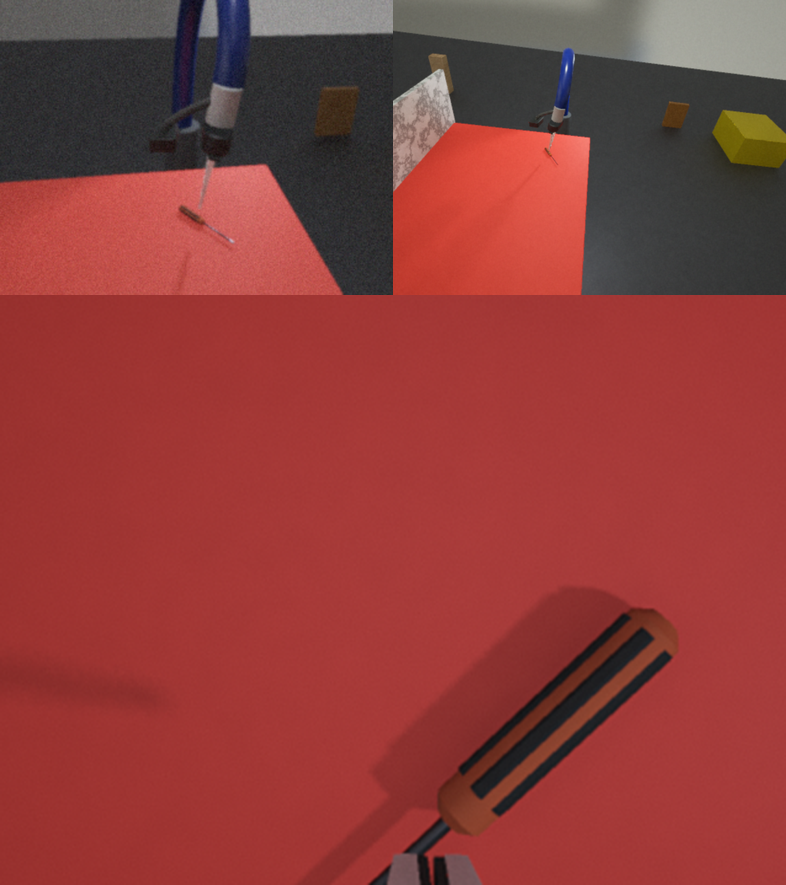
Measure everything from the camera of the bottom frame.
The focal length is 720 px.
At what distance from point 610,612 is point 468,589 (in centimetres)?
3.3

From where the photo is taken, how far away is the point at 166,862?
0.18m

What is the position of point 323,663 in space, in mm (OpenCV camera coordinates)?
(-16, 17, 171)

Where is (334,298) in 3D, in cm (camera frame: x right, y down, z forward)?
(-1.3, -6.7, 16.2)

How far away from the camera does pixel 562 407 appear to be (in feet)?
0.53

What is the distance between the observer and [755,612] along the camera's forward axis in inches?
6.54

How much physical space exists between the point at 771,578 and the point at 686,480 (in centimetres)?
2.9

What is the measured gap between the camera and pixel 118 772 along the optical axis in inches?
6.92

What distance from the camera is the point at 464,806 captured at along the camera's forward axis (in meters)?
0.16

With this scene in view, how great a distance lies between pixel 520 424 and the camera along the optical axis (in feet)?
0.54

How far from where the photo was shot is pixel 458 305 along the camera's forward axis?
0.16 metres

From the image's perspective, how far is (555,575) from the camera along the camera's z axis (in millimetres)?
167

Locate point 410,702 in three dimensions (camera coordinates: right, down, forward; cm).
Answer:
(0.4, 2.6, 17.1)

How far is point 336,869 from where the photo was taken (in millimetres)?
176
